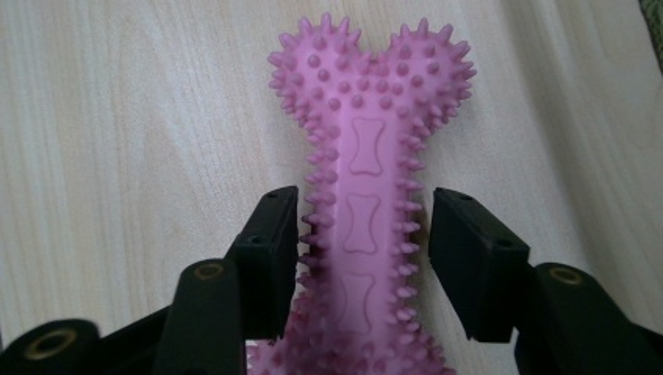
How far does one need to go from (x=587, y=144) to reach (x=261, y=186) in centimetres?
11.1

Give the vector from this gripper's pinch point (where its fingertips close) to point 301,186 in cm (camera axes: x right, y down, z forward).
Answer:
(-1.9, -0.7, 0.6)

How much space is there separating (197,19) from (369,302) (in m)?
0.115

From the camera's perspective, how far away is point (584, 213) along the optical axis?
112 millimetres

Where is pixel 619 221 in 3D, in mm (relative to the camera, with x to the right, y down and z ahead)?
(95, 11, 111)

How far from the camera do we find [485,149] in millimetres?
116

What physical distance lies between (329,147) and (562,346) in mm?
64

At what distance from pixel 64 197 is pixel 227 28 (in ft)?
0.280

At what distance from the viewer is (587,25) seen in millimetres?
116

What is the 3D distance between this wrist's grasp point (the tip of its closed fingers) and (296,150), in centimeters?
2.9

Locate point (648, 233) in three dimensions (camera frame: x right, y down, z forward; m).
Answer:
(0.104, 0.015, 0.110)

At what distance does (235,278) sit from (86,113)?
105 millimetres

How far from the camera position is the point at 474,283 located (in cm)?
7.1

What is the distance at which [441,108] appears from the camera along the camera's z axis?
0.267 feet

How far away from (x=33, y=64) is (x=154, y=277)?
92mm

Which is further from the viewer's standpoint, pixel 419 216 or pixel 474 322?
pixel 419 216

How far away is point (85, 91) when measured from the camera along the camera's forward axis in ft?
0.409

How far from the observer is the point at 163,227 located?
0.120 metres

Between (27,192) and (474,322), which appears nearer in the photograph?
(474,322)

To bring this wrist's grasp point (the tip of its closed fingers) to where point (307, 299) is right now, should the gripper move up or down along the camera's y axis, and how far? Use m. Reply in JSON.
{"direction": "down", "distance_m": 0.019}

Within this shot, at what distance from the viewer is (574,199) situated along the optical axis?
112mm

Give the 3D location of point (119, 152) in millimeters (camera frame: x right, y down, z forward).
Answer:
(-77, -13, 123)

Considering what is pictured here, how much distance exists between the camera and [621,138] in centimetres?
11.3

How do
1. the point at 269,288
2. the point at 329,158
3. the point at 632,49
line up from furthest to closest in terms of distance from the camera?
1. the point at 632,49
2. the point at 329,158
3. the point at 269,288

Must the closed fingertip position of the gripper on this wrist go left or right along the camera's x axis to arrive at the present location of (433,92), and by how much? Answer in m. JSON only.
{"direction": "right", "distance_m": 0.019}

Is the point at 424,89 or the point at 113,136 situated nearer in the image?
the point at 424,89

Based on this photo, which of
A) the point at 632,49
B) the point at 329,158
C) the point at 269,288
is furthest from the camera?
the point at 632,49
